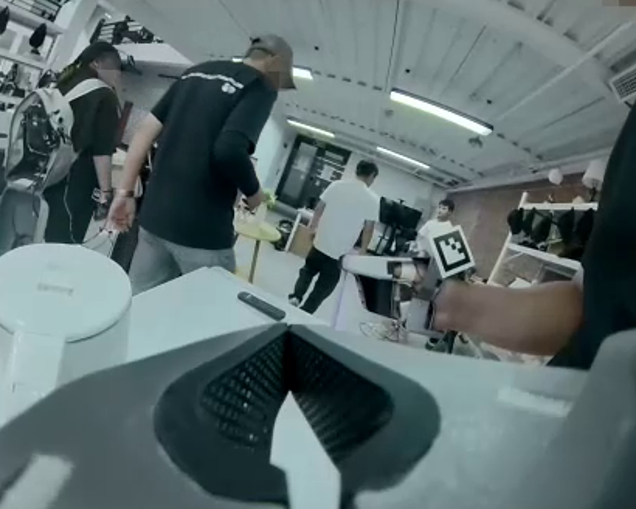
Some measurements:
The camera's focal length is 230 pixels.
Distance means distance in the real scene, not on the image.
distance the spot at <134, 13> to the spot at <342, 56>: 312 cm.
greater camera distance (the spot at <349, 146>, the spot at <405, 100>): The spot at <349, 146>.
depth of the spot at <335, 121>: 438 cm.
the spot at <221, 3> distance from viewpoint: 157 cm.
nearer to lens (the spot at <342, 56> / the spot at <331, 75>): The spot at <342, 56>.
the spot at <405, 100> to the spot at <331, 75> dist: 136 cm.
